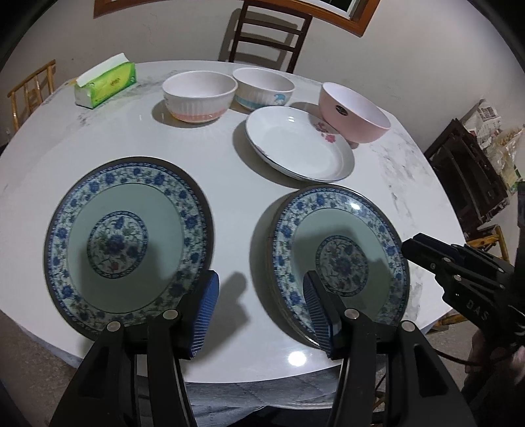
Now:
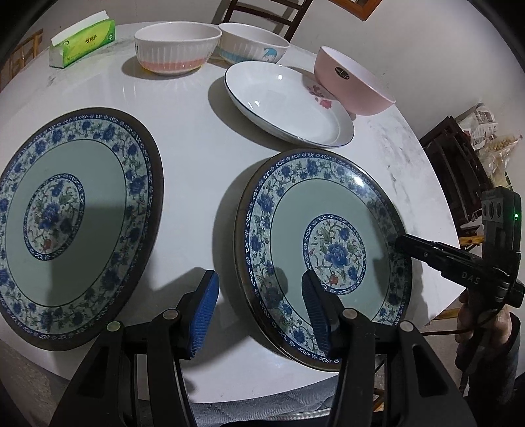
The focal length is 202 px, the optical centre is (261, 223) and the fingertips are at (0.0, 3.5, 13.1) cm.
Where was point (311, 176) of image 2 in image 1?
[319, 207]
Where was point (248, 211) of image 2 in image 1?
[274, 238]
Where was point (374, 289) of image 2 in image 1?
[376, 292]
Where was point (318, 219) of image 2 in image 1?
[327, 240]
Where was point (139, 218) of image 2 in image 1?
[197, 246]
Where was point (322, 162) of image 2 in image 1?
[328, 194]
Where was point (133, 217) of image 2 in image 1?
[191, 245]
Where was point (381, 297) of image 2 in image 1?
[382, 298]
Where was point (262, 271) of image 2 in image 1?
[286, 279]
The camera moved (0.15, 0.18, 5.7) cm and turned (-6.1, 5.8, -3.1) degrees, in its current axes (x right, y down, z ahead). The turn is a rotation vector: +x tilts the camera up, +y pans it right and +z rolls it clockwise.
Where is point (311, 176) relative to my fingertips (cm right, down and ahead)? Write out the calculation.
In image 1: (319, 207)
Lens distortion: too large to triangulate
Depth ≈ 18.2 cm
Right of the camera ≈ 4.7 cm
Down from the camera ≈ -4.4 cm
Offset = (right, down, depth) - fingertips = (4.7, -4.4, 18.2) - (0.0, 3.5, 13.1) = (4.7, -7.9, 5.1) cm
Is that point where the fingertips would close? no
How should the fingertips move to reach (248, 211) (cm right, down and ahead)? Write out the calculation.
In image 1: (274, 238)
Lens distortion: small
Corrected for the turn = (274, 238) rotated by (6.1, -5.8, 3.1) degrees = (253, 217)
Disparity in y = 217 - 211 = 6 px, too small to triangulate
Depth ≈ 13.5 cm
Right of the camera = (x - centre x) * depth / focal length = (248 - 261) * 13.5 / 202 = -0.9 cm
Down from the camera = (y - centre y) * depth / focal length = (211 - 223) * 13.5 / 202 = -0.8 cm
Offset = (right, down, depth) - fingertips = (-0.9, -0.8, 13.5) - (0.0, 3.5, 13.1) = (-0.9, -4.3, 0.4) cm
Is that point where the fingertips would close? no
